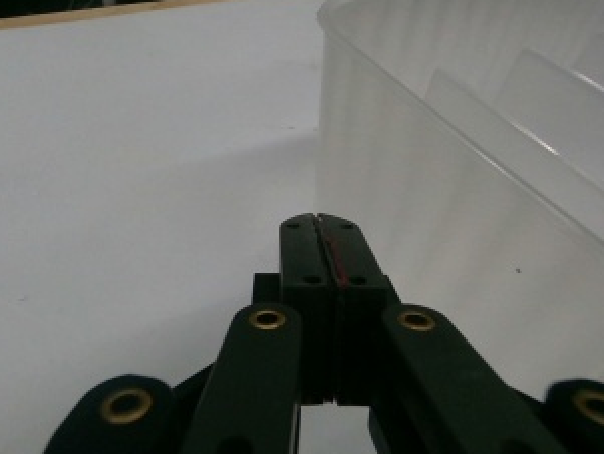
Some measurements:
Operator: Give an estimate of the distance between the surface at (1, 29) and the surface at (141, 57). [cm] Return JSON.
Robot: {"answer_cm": 10.1}
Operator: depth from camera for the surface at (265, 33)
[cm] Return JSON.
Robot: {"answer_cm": 32.1}
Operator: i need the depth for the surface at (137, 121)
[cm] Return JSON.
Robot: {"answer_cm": 23.0}
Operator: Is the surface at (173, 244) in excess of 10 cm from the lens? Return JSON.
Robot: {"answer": true}
